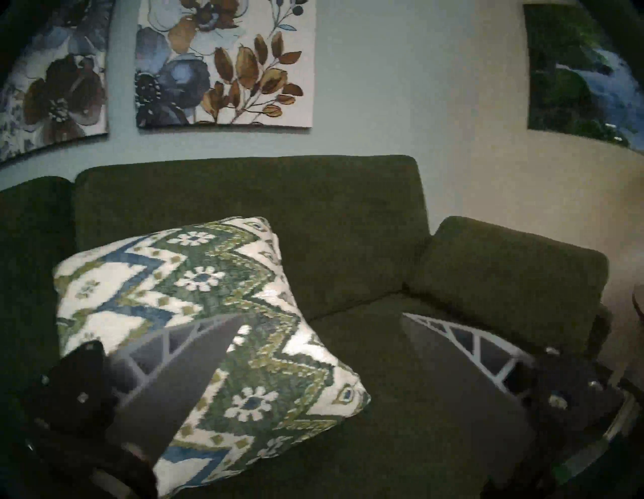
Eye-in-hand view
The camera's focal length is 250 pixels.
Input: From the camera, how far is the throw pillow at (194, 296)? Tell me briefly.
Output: From where the picture was taken, the throw pillow at (194, 296) is about 0.290 meters away.
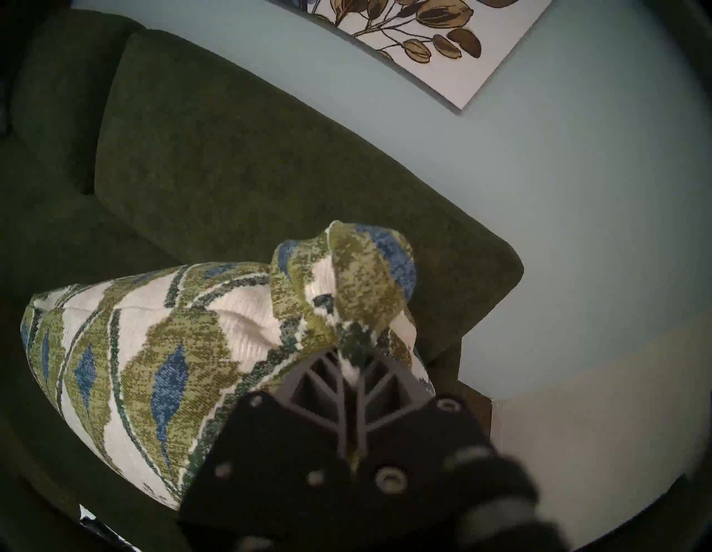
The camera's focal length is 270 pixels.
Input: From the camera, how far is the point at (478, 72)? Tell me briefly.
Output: From where the picture was taken, the point at (478, 72) is about 0.532 meters away.
